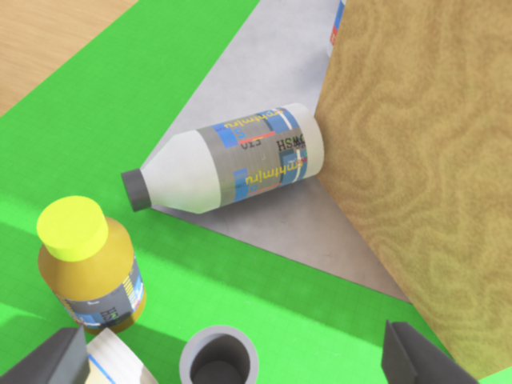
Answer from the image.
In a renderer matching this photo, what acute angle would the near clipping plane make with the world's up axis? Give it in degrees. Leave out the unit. 53
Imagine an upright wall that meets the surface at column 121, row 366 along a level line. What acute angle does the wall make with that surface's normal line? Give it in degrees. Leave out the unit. 14
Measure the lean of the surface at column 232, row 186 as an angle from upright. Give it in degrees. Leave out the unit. 17
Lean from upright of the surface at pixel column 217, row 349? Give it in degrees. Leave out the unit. 1
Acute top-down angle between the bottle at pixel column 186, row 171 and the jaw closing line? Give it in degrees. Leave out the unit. 25
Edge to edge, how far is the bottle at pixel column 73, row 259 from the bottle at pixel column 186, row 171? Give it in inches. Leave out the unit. 1.2
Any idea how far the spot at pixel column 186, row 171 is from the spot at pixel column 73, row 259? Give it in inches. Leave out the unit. 4.0
